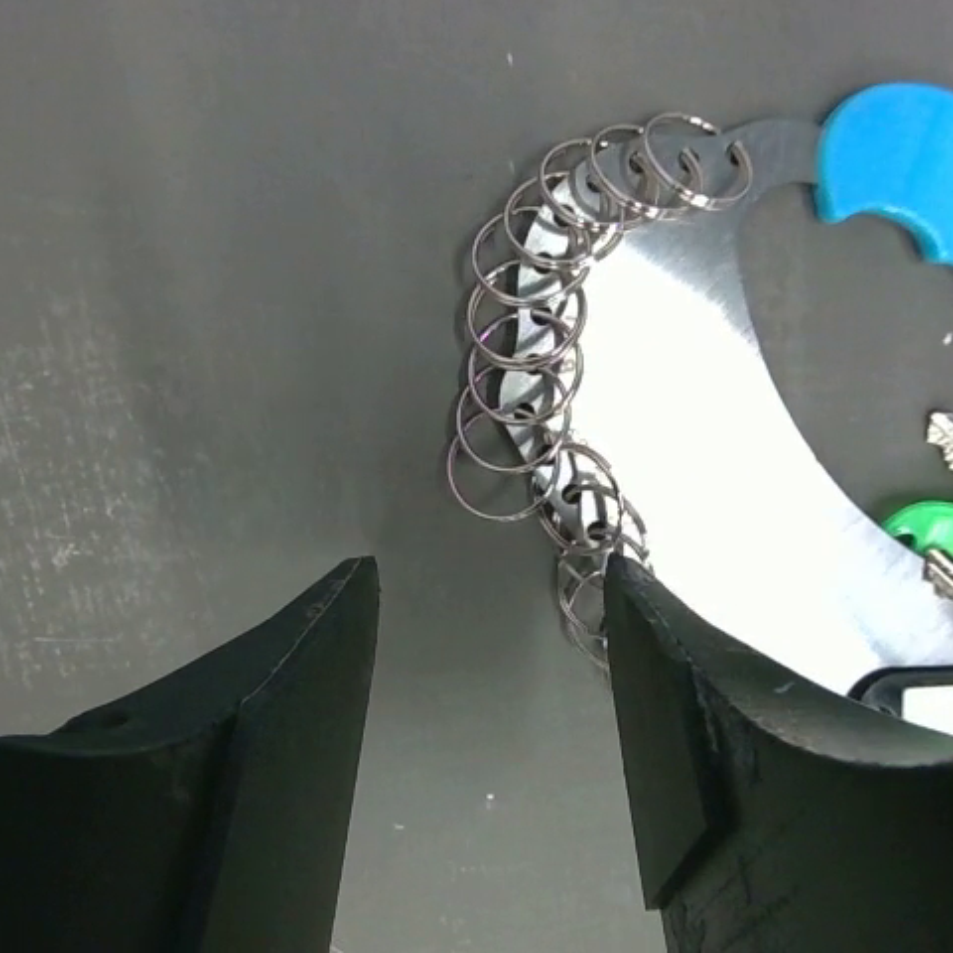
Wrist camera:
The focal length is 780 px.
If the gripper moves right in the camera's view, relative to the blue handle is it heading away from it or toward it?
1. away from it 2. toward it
2

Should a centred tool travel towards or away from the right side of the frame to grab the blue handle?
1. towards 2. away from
1

